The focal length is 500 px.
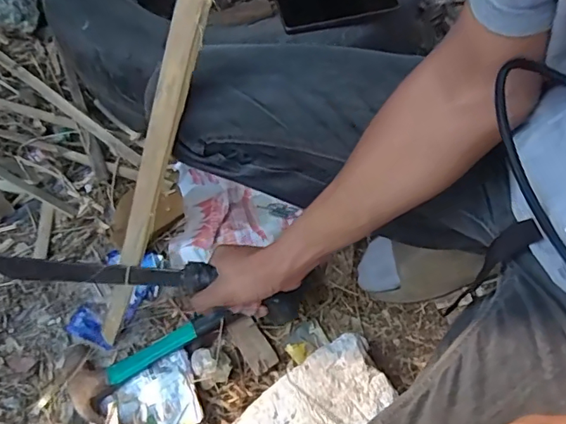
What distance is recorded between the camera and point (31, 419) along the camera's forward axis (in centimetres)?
61.5

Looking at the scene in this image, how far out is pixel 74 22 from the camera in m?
0.694

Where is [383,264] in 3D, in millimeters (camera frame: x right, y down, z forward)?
(130, 67, 638)

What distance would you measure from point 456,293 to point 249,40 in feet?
1.412

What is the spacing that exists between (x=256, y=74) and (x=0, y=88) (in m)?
0.643

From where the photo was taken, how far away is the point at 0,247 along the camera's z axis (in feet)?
2.445

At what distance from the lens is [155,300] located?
681mm

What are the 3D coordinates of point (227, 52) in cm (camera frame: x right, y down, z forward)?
(-5.2, -15.0, 46.3)

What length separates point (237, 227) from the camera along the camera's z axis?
0.710 meters

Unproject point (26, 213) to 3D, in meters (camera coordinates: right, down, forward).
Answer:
(-0.399, 0.002, 0.781)

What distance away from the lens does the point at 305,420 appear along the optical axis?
0.532m

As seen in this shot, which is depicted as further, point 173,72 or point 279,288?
point 279,288

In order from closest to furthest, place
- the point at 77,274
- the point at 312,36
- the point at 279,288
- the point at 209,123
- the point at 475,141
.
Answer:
the point at 475,141 → the point at 209,123 → the point at 279,288 → the point at 77,274 → the point at 312,36

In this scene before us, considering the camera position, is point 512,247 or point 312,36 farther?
point 312,36

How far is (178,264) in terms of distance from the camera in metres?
0.684

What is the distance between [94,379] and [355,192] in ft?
1.350

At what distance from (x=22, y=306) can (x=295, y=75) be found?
0.511m

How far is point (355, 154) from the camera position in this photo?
0.423 m

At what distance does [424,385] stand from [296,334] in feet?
0.983

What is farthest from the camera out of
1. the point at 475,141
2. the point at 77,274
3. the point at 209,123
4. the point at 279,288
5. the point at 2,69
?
the point at 2,69

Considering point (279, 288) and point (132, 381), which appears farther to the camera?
point (132, 381)

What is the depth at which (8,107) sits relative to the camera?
86.9 centimetres

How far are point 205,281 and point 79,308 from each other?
0.829 feet
